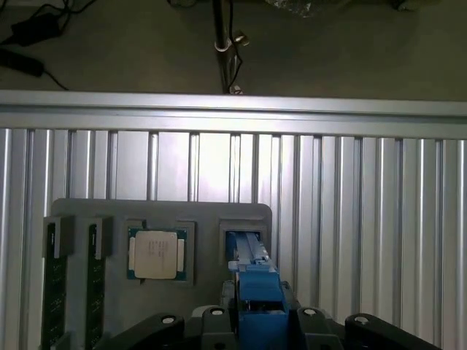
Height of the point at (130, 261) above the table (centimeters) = 2
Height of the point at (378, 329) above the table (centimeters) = 18
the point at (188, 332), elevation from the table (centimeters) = 18
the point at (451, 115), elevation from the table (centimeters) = 0
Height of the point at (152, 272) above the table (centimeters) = 2
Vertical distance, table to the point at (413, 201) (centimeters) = 0
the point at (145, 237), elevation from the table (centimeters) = 2
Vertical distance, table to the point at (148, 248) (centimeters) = 2
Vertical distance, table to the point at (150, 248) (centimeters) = 2
